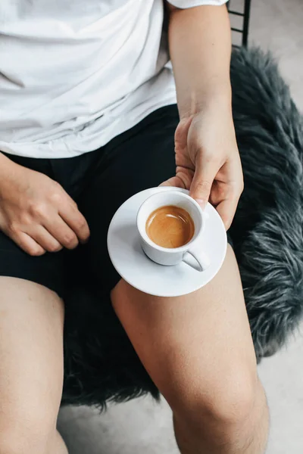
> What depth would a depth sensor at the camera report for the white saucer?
about 660 mm
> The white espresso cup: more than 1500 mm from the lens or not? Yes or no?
no
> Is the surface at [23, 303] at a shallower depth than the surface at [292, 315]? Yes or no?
yes
